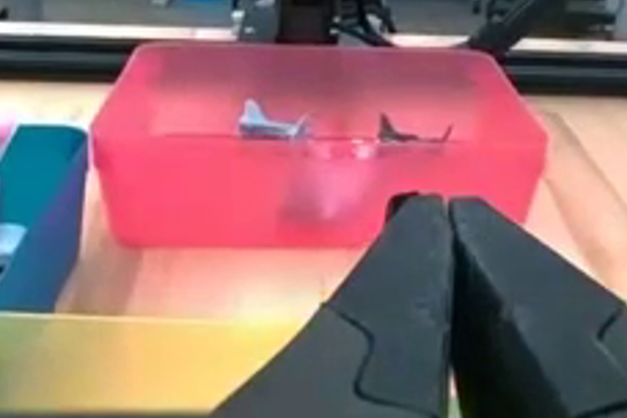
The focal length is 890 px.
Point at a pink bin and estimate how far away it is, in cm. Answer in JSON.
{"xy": [207, 188], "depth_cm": 48.2}
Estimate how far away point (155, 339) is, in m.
0.310
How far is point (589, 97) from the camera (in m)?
0.786
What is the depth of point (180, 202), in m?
0.484
